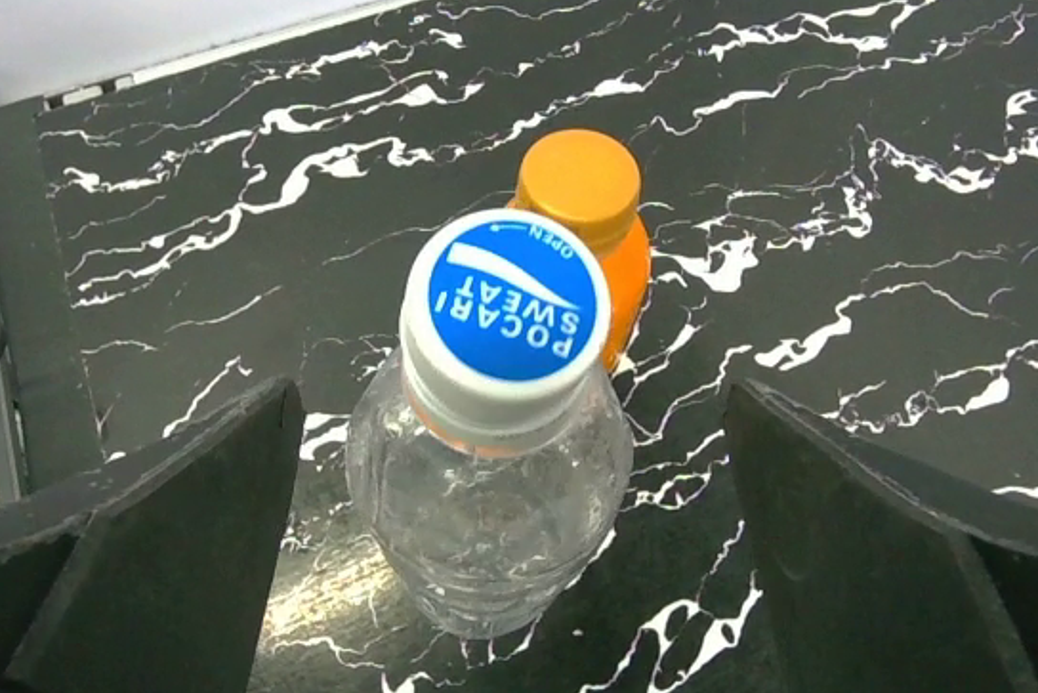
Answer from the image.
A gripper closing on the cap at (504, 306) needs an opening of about 29mm.
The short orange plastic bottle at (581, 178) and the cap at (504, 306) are 143mm apart.
